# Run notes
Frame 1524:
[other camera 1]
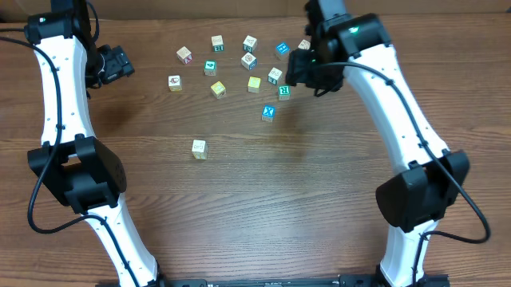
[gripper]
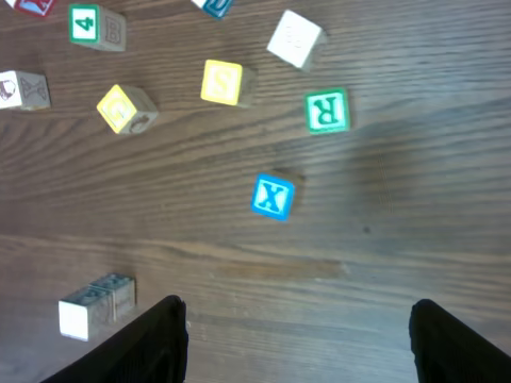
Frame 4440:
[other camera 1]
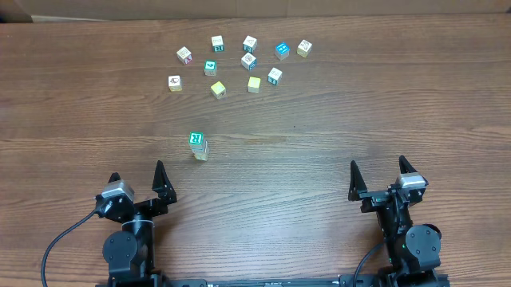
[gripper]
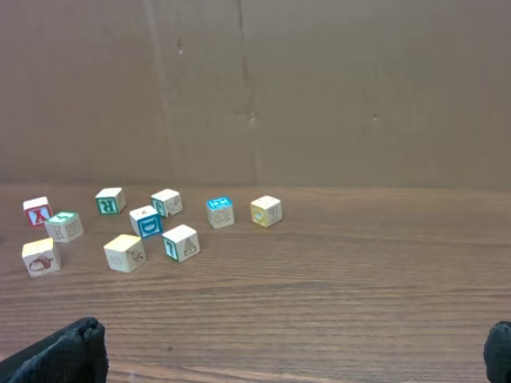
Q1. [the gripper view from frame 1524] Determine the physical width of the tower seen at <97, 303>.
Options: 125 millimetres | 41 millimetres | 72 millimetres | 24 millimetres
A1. 41 millimetres

